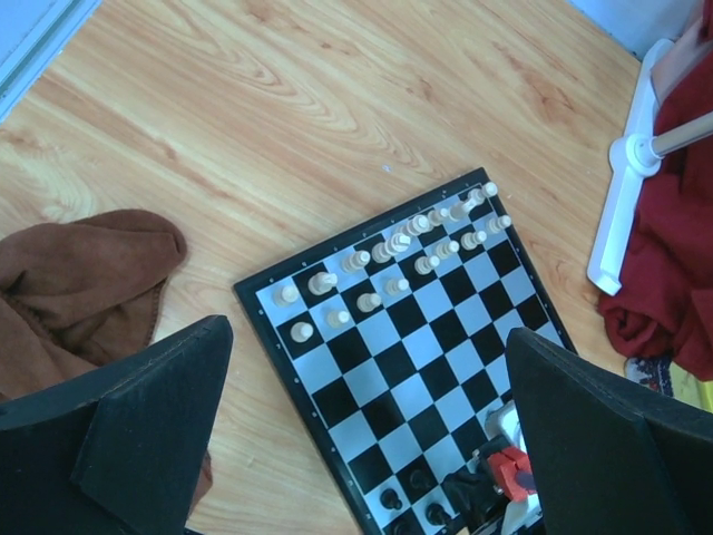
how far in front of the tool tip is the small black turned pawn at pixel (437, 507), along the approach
3.0 cm
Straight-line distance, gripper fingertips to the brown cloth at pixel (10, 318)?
25.7 cm
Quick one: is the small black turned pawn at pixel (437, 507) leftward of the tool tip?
No
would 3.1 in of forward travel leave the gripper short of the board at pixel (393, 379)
Yes
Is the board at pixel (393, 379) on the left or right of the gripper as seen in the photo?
Right
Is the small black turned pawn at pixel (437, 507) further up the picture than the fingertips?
No
